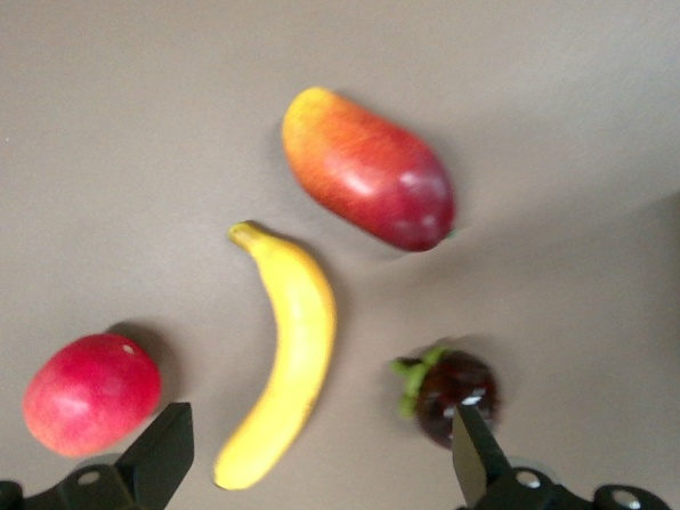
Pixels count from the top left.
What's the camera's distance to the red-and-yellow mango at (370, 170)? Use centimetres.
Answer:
approximately 24.3 cm
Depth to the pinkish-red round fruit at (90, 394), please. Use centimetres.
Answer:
approximately 27.2 cm
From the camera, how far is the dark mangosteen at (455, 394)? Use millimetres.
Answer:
approximately 263 mm
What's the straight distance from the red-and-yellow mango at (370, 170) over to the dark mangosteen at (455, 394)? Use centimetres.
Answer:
approximately 14.2 cm
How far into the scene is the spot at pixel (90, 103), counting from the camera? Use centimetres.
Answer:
approximately 31.1 cm
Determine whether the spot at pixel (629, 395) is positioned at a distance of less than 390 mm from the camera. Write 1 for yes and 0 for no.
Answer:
1
